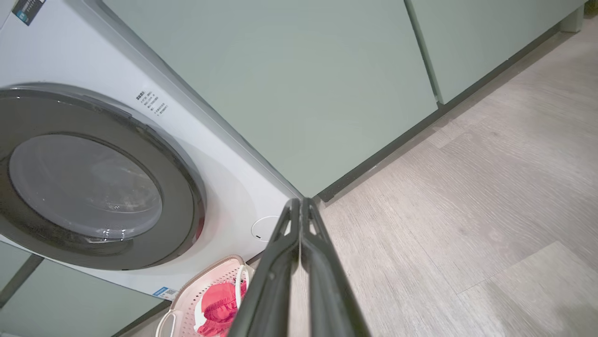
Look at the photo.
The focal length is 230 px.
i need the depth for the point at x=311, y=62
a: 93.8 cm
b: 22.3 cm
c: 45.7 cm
c
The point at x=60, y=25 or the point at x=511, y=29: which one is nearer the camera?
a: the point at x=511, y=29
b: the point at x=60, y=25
b
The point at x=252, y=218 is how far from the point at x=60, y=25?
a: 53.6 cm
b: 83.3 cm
a
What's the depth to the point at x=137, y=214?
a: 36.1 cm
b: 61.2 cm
b
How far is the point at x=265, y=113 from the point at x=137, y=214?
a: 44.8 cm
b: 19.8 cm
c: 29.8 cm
a
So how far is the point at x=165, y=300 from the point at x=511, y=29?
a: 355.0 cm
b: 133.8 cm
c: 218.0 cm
b
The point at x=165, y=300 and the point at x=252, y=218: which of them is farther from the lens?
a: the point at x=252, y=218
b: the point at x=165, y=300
b
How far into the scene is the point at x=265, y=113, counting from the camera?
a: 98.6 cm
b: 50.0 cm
b
